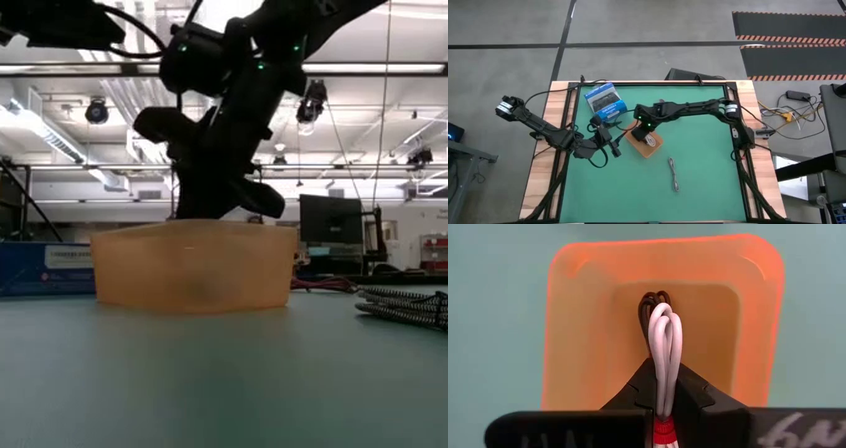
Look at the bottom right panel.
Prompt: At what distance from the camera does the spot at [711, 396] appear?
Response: 6.5 centimetres

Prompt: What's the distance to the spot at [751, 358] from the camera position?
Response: 15.3 centimetres

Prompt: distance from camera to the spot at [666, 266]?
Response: 15.3 centimetres

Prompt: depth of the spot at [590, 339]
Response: 16.5 centimetres

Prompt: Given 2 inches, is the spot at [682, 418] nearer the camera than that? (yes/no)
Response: No

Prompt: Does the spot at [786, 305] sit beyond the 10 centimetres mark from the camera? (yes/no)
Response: Yes

